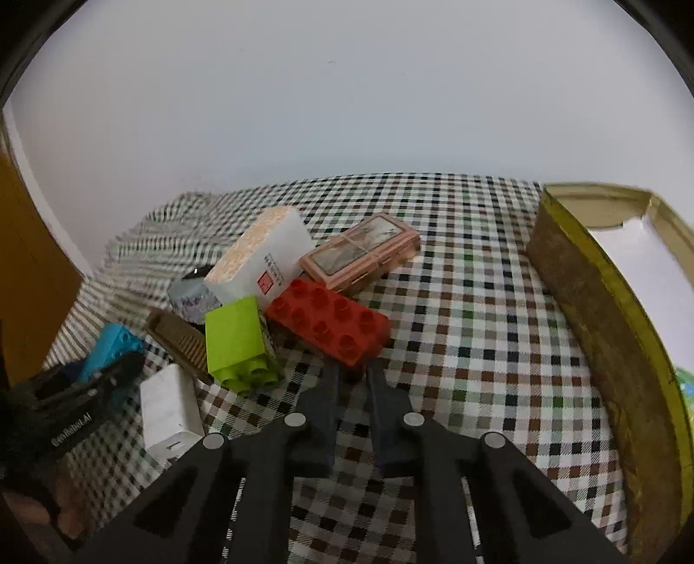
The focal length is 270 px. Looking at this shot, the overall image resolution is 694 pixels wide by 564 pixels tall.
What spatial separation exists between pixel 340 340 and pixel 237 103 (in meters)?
0.320

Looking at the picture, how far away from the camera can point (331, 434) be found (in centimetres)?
7.7

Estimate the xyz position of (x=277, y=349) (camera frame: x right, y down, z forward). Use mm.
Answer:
(-41, 30, 145)

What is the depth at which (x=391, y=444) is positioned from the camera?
2.88 inches

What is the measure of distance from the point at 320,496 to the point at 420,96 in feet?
1.054

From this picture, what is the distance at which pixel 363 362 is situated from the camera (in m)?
0.119

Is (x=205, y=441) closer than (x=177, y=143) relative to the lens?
Yes

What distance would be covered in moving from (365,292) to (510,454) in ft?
0.393

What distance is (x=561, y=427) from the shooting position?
0.085 metres

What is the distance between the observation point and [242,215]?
0.262 m

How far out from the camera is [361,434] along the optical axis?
0.355 feet

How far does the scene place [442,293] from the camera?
150 millimetres

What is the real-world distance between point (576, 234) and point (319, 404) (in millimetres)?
150

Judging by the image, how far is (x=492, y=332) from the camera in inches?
5.01

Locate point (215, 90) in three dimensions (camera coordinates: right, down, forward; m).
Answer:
(-0.172, -0.263, 0.231)

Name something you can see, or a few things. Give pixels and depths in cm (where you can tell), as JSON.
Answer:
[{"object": "tin box", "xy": [607, 330]}, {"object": "red brick", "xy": [330, 323], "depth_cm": 12.5}]

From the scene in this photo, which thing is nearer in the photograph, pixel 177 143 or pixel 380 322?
pixel 380 322

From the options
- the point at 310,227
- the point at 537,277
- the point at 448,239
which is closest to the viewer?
the point at 537,277
